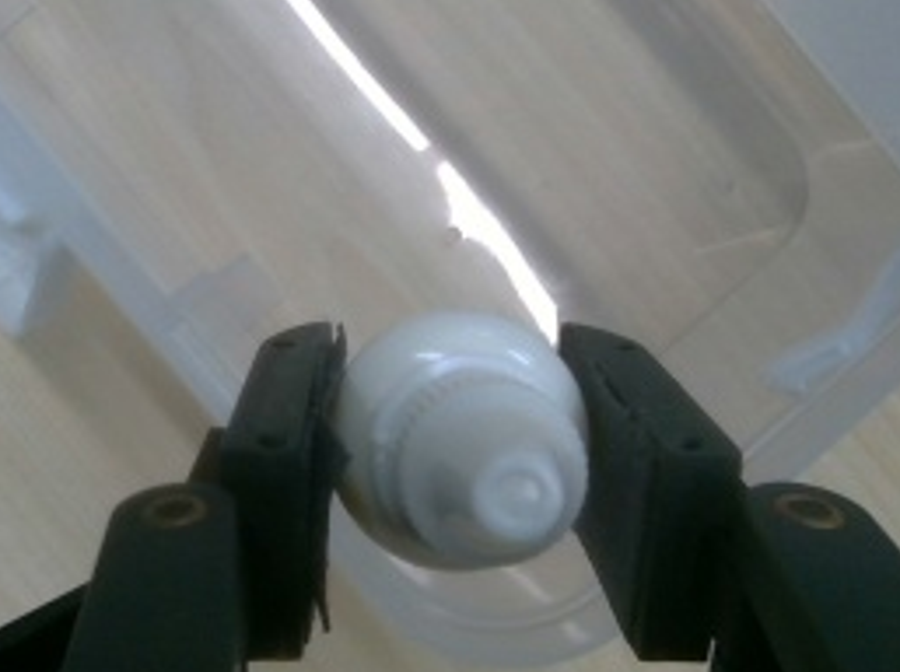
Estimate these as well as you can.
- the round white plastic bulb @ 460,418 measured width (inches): 1.0
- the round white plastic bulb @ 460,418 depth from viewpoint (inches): 3.1
